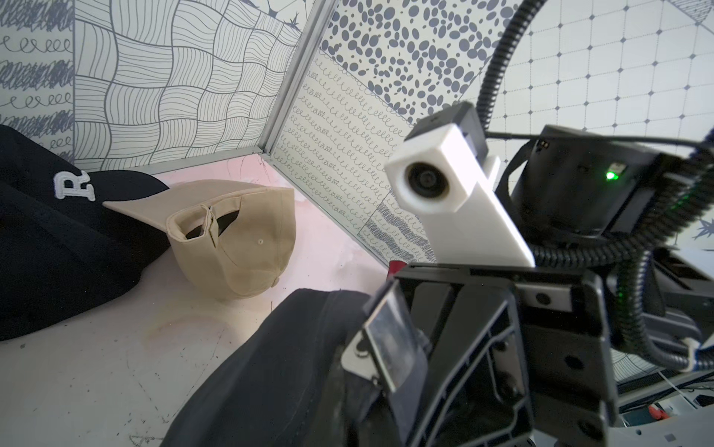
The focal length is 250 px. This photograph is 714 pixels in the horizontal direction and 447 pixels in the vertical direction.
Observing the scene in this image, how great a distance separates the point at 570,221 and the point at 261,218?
36.3 centimetres

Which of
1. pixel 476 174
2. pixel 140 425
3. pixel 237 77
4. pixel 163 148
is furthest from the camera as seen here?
pixel 237 77

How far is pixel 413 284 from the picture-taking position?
0.149 metres

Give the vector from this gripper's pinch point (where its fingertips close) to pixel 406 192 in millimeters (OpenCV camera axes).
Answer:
(26, -62, 24)

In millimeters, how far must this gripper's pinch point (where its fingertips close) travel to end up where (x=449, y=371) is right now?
38

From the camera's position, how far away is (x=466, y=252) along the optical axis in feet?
0.457

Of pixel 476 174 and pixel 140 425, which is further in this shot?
pixel 140 425

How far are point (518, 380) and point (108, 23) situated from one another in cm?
46.7

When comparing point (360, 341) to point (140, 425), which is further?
point (140, 425)

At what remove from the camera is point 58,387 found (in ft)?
0.676

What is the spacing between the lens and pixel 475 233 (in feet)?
0.420

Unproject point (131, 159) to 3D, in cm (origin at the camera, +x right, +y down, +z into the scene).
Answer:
(-35.4, -8.6, 40.2)

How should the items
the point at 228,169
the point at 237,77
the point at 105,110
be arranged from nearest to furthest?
the point at 105,110
the point at 237,77
the point at 228,169

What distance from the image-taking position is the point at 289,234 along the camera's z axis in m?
0.420

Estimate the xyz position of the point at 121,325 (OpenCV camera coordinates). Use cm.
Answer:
(-23.6, 10.3, 25.5)

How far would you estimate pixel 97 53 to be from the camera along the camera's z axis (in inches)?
11.21

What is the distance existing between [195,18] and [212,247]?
0.320m

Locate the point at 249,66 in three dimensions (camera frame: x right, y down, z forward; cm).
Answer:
(-20.0, -27.6, 48.9)

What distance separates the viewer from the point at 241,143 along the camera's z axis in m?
0.622

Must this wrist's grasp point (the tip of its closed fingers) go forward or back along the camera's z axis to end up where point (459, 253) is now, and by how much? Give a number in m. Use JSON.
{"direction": "forward", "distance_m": 0.047}

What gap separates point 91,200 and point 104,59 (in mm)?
156

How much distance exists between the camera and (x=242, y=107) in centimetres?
54.3

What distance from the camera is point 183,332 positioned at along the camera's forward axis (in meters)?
0.281

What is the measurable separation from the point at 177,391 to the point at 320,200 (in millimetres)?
516

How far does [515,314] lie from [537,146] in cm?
11.1

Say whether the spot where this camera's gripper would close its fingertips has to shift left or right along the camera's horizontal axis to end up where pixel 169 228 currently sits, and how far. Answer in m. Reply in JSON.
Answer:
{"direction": "left", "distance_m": 0.176}

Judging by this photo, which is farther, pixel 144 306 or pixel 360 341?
pixel 144 306
